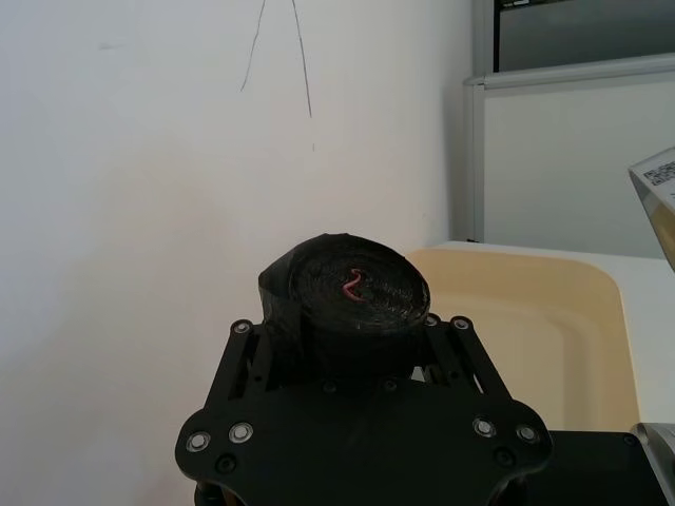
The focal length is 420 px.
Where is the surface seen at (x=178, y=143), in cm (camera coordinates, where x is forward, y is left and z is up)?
(24.0, 9.2, 6.4)

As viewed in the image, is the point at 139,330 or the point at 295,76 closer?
the point at 139,330

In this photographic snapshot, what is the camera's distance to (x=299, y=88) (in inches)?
13.90

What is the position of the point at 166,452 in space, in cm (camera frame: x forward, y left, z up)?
(24.1, 10.0, -11.7)

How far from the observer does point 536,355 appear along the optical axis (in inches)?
18.78

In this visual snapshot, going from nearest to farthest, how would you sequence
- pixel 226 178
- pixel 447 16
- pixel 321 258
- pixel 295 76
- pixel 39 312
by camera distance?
pixel 321 258
pixel 39 312
pixel 226 178
pixel 295 76
pixel 447 16

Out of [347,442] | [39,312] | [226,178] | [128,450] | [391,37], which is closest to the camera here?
[347,442]

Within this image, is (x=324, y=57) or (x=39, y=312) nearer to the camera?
(x=39, y=312)

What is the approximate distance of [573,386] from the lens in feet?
1.384

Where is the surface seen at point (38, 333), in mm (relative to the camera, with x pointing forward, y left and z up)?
(174, 126, -34)

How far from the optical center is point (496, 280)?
557 millimetres

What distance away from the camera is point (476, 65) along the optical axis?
3.271ft

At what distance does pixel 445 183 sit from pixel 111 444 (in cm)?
81.1

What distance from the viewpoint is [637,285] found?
0.669m

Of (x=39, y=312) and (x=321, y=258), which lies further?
(x=39, y=312)

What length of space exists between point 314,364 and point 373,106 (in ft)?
1.439

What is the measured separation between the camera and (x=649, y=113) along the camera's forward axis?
779 millimetres

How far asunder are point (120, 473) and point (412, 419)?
189mm

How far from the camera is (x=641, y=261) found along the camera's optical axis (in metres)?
0.736

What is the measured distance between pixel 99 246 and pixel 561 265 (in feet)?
1.637

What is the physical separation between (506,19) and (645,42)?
32.0 cm

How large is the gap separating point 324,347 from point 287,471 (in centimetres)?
3.6

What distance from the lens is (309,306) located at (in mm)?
119
